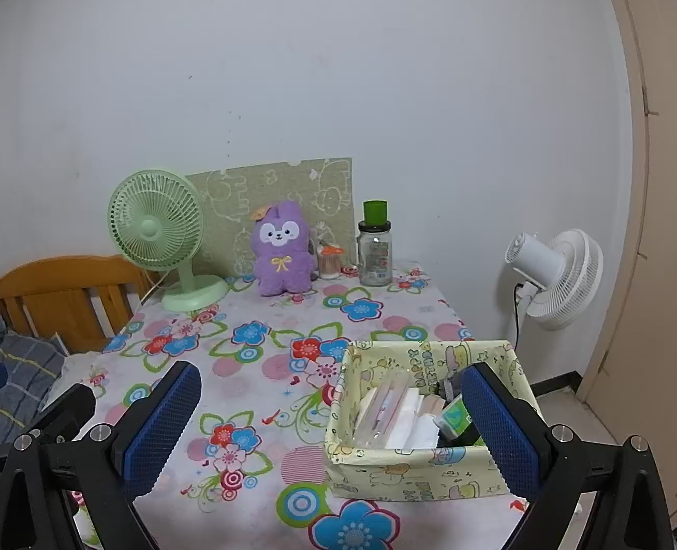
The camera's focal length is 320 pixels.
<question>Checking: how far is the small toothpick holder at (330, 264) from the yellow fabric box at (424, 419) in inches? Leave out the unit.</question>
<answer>20.3</answer>
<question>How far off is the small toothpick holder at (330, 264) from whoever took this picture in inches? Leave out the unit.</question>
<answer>30.2</answer>
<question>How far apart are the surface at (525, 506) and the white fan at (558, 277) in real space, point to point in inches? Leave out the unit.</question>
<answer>25.4</answer>
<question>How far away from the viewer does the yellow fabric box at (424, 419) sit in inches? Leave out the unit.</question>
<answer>11.5</answer>
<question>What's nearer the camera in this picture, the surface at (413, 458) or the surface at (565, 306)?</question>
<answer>surface at (413, 458)</answer>
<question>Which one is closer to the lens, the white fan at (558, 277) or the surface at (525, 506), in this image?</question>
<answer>surface at (525, 506)</answer>
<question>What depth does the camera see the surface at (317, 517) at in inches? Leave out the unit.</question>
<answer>9.8</answer>
